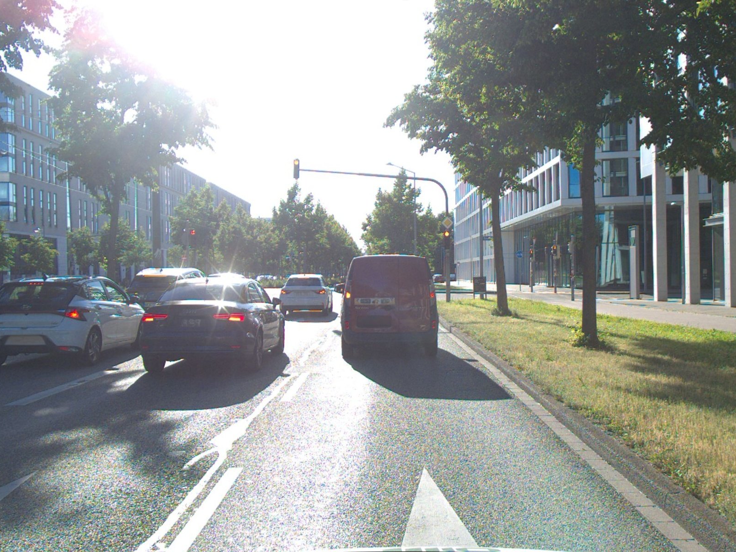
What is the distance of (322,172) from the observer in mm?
33841

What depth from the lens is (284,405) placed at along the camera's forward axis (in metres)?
8.66

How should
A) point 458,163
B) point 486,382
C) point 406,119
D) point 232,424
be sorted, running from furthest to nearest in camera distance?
point 458,163 > point 406,119 > point 486,382 > point 232,424

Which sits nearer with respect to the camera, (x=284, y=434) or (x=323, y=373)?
(x=284, y=434)

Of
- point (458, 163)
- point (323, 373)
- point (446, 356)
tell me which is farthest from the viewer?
point (458, 163)

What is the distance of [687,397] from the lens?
771 cm

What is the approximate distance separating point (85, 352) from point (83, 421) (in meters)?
4.44

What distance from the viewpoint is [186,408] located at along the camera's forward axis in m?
8.69

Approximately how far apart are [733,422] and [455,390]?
12.0 ft

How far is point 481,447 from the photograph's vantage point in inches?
254

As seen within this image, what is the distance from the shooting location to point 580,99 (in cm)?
1521

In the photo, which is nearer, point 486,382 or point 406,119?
point 486,382

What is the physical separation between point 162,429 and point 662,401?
16.7 ft

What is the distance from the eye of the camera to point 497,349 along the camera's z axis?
13.5 meters

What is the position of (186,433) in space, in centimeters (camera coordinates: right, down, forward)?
(-176, 146, 732)

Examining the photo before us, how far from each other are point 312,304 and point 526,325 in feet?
30.6

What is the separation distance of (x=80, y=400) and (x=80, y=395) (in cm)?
19

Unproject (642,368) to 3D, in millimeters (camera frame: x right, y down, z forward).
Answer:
(3908, 1261, 10429)

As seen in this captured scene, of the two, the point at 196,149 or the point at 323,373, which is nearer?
the point at 323,373

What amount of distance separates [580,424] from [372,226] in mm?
70389

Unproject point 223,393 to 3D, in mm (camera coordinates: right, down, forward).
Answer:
(-1851, 1436, 9636)

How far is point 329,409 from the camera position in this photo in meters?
8.37

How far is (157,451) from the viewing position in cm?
670
